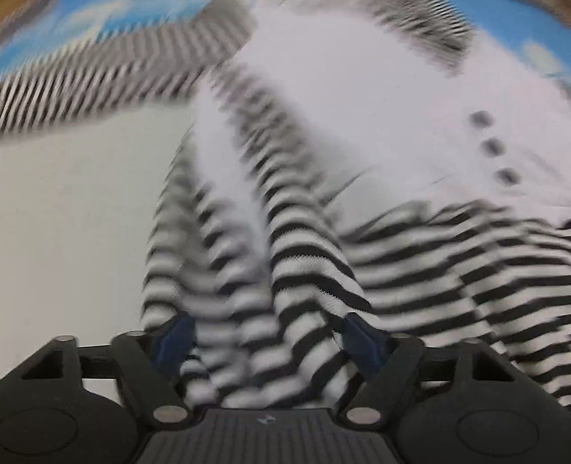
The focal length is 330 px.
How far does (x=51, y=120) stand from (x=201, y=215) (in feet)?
0.86

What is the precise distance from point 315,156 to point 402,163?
0.07 m

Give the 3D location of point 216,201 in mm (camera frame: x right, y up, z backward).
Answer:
(-46, 20, -214)

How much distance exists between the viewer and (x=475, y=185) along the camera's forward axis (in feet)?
0.79

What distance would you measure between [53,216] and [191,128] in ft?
0.47

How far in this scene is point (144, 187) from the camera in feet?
0.77

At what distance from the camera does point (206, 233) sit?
197 millimetres

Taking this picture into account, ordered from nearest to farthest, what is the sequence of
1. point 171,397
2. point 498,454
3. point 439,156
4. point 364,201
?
point 498,454 < point 171,397 < point 364,201 < point 439,156

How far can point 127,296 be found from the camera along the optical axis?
0.595 feet

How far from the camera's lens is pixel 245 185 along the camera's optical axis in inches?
8.86

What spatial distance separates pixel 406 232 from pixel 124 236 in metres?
0.19

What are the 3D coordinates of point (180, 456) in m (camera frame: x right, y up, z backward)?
(-0.018, -0.039, -0.046)

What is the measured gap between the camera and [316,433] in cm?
5.4

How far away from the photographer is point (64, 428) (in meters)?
0.04

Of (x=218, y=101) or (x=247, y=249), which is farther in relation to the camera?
(x=218, y=101)

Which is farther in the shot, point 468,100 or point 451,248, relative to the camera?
point 468,100

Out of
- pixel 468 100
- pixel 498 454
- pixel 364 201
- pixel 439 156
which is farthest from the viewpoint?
pixel 468 100

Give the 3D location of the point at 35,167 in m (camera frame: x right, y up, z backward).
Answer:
(-0.246, 0.066, -0.250)

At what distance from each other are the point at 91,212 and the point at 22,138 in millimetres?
195

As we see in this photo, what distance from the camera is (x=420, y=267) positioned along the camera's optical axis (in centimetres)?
19.4

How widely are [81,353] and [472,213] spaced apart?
253 millimetres

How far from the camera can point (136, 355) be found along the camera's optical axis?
0.264 feet

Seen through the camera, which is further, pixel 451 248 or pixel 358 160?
pixel 358 160
